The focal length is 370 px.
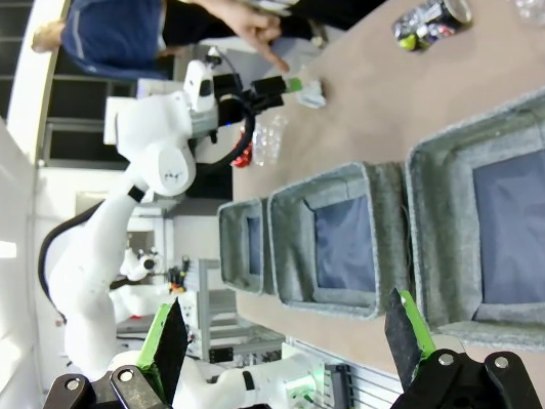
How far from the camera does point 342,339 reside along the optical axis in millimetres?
645

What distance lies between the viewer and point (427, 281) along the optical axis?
393 millimetres

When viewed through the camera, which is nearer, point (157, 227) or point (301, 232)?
point (301, 232)

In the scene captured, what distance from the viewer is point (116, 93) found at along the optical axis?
5.806 meters

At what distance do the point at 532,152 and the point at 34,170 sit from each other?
602.6 cm

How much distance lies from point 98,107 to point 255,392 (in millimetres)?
5931

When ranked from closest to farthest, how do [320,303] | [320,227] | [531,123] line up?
[531,123]
[320,303]
[320,227]

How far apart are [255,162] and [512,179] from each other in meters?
0.750

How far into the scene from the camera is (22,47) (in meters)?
4.859

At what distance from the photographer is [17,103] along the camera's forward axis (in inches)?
192.21

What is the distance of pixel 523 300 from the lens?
1.095ft

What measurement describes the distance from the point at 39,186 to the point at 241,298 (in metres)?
5.288

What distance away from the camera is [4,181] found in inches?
138.50

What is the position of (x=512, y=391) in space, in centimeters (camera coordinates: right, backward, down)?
(6.4, -7.5, 4.9)

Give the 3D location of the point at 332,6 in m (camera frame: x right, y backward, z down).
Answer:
(0.128, -0.707, -0.416)

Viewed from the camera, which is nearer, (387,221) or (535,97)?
(535,97)

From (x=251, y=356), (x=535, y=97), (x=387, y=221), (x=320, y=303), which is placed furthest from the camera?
(x=251, y=356)

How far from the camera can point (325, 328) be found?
69.6 centimetres

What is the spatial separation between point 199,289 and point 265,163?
120.6 centimetres

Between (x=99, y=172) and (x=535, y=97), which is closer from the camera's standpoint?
(x=535, y=97)

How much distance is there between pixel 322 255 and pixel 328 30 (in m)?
2.176

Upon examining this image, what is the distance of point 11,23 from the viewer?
186.99 inches

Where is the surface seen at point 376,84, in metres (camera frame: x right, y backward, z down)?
(0.172, -0.581, -0.197)
